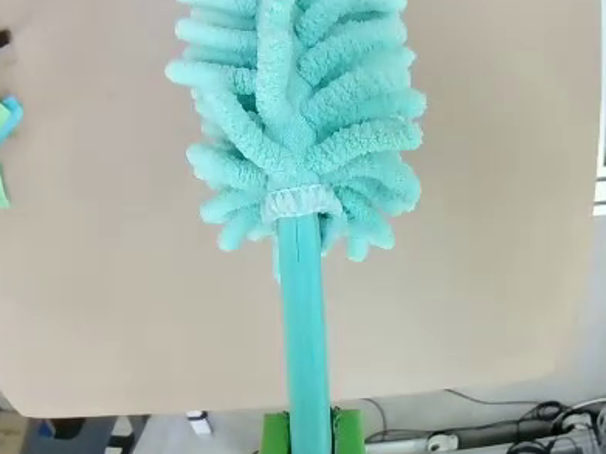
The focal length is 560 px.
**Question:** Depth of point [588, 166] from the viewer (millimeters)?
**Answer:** About 387 mm.

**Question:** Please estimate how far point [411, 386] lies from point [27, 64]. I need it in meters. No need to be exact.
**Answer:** Somewhere around 0.43 m.

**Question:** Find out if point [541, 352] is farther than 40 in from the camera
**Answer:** nope

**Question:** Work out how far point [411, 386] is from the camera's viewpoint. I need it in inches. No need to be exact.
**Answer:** That's 20 in.

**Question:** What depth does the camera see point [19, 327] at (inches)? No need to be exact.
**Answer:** Point [19, 327] sits about 19 in away.

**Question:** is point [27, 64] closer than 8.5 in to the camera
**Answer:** nope

